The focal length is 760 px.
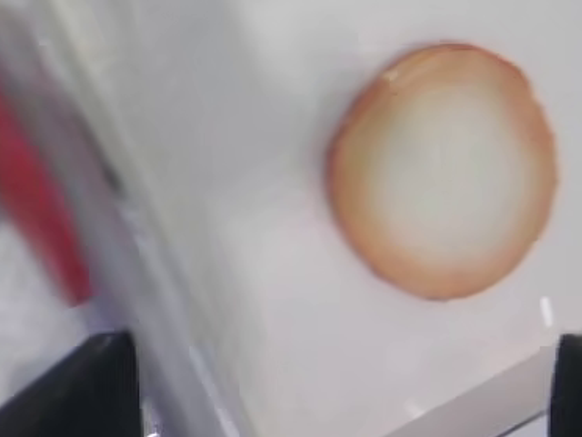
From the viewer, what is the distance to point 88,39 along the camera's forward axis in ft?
0.836

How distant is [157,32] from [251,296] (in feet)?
0.334

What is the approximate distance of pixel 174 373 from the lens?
0.934ft

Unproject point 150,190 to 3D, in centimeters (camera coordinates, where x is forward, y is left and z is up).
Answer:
(26.9, 4.8, 1.0)

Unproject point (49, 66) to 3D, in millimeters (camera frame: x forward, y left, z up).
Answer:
(234, 72, 46)

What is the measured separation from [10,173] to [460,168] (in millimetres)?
178

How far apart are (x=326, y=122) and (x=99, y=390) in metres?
0.194

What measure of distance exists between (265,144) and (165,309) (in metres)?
0.069

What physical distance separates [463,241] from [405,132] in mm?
54

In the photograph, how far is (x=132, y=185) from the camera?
0.264 metres

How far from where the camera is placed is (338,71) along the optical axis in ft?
0.924

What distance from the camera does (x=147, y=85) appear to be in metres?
0.263

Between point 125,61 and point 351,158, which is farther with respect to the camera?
point 351,158

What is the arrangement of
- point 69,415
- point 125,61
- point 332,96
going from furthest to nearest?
point 332,96 → point 125,61 → point 69,415

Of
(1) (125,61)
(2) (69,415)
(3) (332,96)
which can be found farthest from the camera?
(3) (332,96)

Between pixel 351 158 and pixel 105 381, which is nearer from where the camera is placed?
pixel 105 381

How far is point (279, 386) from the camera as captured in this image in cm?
30.3

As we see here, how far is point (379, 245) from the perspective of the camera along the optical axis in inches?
11.80

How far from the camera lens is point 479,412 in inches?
12.68

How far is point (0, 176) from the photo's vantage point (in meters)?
0.191

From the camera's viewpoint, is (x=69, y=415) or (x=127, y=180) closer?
(x=69, y=415)

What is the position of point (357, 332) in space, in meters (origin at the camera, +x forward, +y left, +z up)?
(0.308, -0.027, -0.046)

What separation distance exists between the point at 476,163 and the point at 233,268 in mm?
106
